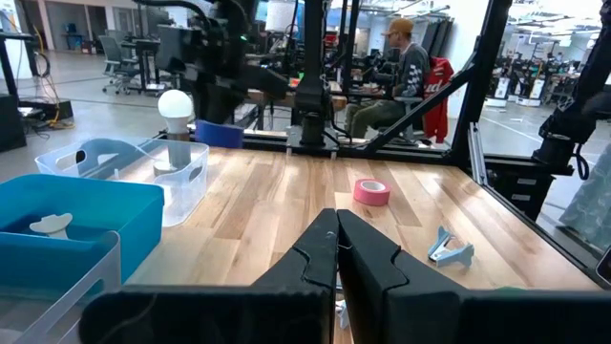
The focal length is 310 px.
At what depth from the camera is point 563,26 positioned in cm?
374.6

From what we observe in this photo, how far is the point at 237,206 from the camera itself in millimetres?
497

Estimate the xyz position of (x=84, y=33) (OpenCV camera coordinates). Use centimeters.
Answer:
(-342.0, -215.9, 467.6)

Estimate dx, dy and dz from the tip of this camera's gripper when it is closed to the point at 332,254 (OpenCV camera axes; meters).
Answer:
(-0.004, 0.000, -0.037)

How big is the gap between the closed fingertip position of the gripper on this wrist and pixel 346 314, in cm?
22.9

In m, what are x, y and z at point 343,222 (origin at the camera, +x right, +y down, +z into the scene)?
(0.010, 0.014, 0.092)

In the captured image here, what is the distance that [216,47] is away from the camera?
0.358 meters

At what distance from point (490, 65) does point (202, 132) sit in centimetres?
62.8

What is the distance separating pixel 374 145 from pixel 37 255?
0.653 meters

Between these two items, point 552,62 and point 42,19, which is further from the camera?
point 42,19

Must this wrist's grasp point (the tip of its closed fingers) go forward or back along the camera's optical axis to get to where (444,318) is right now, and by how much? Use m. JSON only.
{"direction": "back", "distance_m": 0.072}

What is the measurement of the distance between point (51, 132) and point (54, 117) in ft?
1.304

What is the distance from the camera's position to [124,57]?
450.4cm

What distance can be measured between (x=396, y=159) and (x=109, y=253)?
2.101ft

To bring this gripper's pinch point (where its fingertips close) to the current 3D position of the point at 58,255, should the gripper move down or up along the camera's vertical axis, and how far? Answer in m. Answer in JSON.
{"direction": "down", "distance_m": 0.055}

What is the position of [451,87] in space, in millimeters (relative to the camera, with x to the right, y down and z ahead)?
(320, -196, 688)

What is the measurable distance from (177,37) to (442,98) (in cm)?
57.5

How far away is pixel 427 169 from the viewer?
2.365 ft

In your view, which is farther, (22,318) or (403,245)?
(403,245)

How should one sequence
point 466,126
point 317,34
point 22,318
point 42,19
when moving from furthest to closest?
point 42,19, point 466,126, point 317,34, point 22,318

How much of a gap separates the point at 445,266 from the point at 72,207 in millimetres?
493

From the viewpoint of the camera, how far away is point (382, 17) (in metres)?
3.657

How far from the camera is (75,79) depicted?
466.1 cm

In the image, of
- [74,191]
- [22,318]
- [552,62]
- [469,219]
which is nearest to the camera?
[22,318]

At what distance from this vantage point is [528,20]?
3.842m

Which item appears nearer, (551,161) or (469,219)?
(469,219)

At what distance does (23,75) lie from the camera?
370.0 cm
